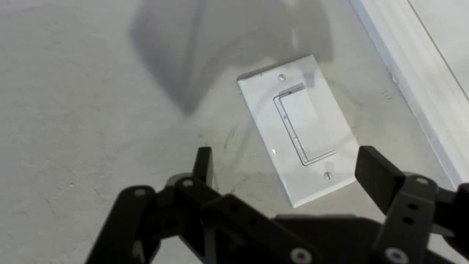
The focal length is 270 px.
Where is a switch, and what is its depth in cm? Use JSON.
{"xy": [300, 129], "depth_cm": 23.2}
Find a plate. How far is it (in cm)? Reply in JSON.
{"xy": [267, 113], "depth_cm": 23.4}
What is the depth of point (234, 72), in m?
0.248
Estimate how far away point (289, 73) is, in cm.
24.4
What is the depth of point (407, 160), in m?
0.242
